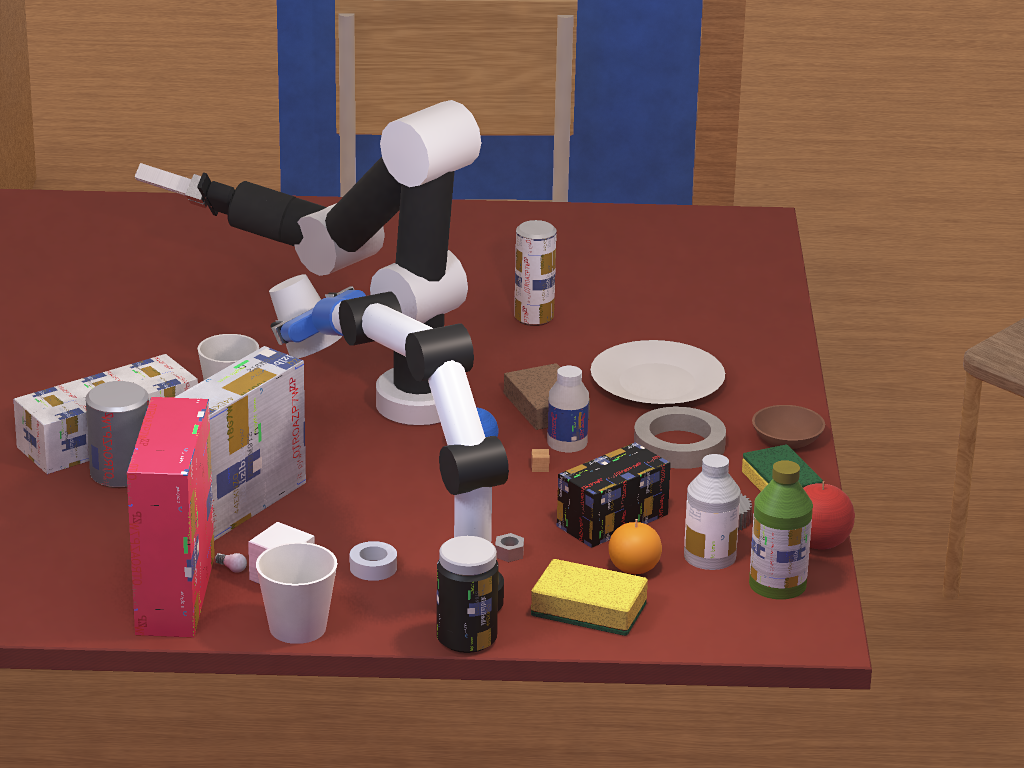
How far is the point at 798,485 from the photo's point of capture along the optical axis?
10.534ft

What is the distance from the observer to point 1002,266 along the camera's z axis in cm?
603.8

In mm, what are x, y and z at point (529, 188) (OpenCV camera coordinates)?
(33, -368, 5428)

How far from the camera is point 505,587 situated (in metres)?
3.262

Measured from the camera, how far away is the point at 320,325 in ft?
11.368

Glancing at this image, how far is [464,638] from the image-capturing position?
123.16 inches

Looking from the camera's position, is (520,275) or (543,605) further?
(520,275)

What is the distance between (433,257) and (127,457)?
44.0 centimetres

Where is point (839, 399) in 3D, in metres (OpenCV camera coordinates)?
(0.626, 0.030, 5.514)

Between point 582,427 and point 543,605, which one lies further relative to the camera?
point 582,427

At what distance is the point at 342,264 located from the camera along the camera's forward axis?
3785 mm

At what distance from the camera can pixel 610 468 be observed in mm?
3359

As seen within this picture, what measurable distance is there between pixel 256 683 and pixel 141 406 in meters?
1.320

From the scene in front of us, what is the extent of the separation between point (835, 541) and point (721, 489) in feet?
0.519

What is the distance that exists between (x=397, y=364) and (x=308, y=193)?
190.6 centimetres

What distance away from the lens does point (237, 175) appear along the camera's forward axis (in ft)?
20.895

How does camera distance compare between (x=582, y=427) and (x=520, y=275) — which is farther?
(x=520, y=275)
